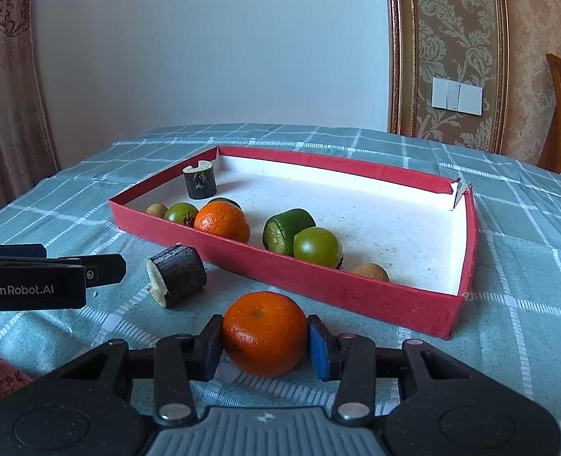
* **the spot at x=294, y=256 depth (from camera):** 8.4 in
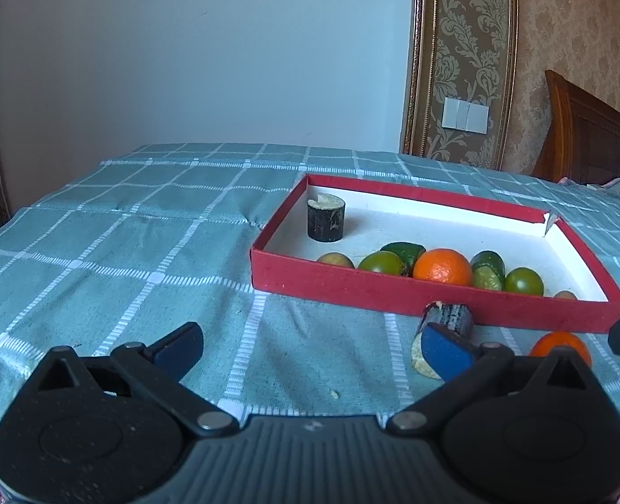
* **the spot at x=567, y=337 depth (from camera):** 5.9 in
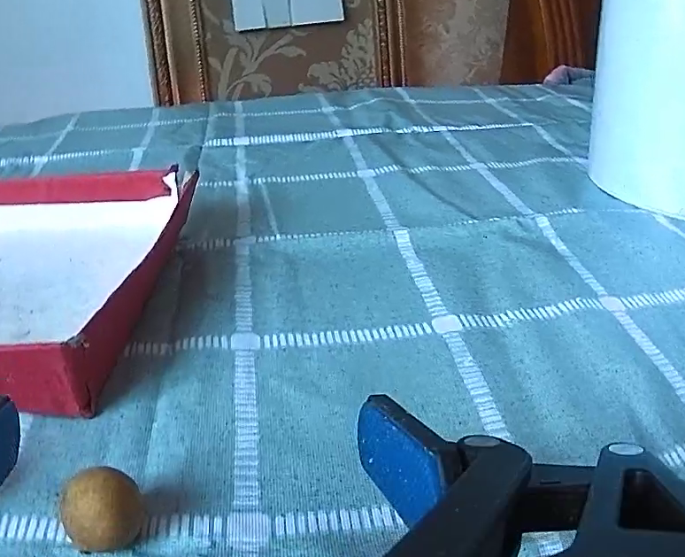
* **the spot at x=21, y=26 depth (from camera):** 32.9 in
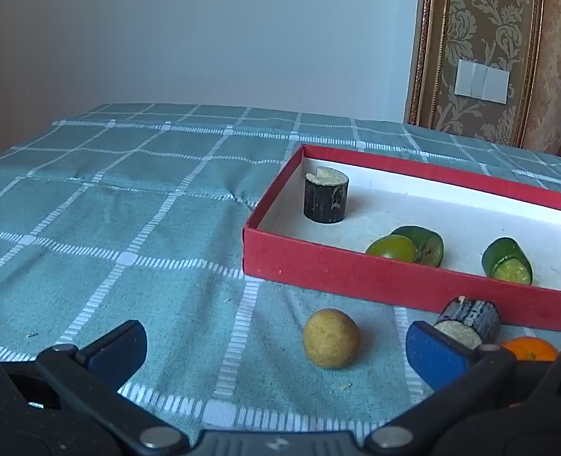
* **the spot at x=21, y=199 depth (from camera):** 12.3 in
